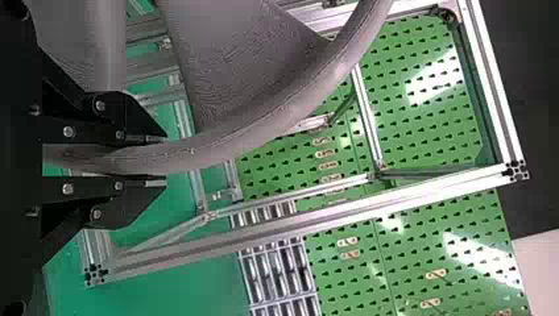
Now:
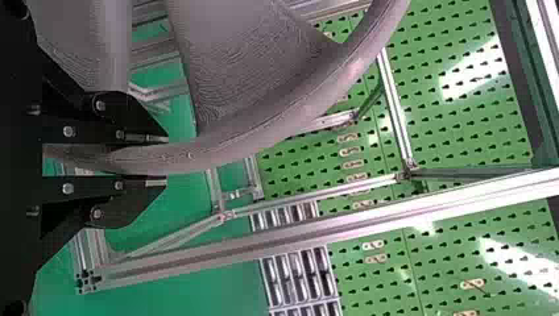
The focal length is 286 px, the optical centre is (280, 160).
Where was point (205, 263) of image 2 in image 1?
[206, 254]
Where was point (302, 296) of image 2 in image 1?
[282, 293]
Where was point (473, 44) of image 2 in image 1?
[435, 55]
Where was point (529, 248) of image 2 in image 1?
[484, 239]
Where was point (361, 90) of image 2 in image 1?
[335, 95]
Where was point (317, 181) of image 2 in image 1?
[294, 181]
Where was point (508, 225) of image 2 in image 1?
[466, 220]
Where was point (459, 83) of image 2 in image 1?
[423, 90]
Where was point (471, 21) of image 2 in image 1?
[432, 34]
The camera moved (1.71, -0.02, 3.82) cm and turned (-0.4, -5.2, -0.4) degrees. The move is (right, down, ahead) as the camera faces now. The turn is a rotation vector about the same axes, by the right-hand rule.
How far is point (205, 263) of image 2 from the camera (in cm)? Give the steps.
Match in image 1: (206, 254)
Lens distortion: small
With the camera's turn undone = (206, 254) rotated by (0.4, 5.2, 0.4) degrees = (233, 250)
Shift in x = 233 − 205 = 28 px
Pixels from centre = 233 − 280 = -47 px
Depth = (focal length × move right − pixels from centre × move ahead) ÷ shift = (286 × 1.71 − (-47) × 3.82) ÷ 28 = (489.06 − (-179.54)) ÷ 28 = 668.6 ÷ 28 = 23.9 cm
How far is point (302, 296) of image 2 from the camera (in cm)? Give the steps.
Match in image 1: (282, 293)
Lens distortion: small
With the camera's turn undone = (282, 293) rotated by (0.4, 5.2, 0.4) degrees = (307, 291)
Shift in x = 307 − 302 = 5 px, too small to triangulate
Estimated depth ≈ 88.8 cm
